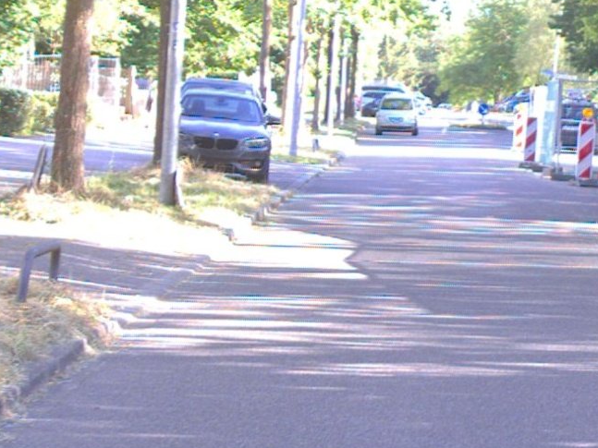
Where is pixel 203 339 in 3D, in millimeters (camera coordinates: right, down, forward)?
(-591, 710, 19593)

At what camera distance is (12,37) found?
69180mm

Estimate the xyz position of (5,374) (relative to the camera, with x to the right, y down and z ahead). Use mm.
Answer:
(-1392, 706, 14999)

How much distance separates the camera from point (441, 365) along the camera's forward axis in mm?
18069

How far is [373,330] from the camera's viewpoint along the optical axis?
20.7 meters

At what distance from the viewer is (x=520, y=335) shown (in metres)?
20.5

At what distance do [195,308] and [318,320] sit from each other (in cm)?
115

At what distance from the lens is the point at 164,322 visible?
20688 millimetres

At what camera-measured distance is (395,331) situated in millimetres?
20722

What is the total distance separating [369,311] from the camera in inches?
865

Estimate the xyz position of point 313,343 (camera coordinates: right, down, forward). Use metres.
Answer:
(0.09, 0.72, 19.29)

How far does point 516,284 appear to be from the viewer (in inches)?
1031

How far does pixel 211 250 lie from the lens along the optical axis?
28966mm
